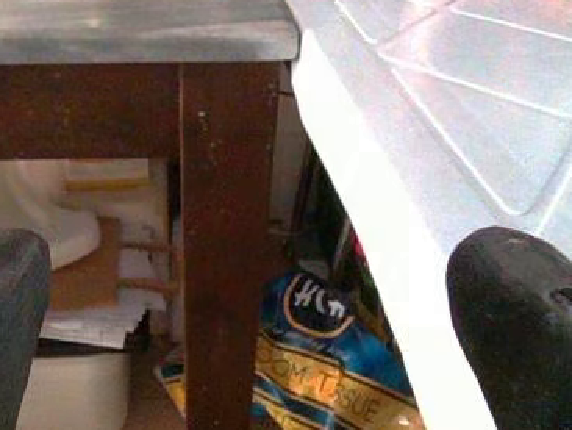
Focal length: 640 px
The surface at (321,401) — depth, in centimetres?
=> approximately 80.2 cm
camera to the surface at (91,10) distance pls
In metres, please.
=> approximately 0.364 m
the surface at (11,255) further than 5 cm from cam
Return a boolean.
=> true
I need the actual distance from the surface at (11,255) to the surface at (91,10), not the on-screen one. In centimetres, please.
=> approximately 31.7 cm
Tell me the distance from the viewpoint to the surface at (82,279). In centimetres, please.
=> approximately 82.7 cm
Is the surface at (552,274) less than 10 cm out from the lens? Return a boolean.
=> true
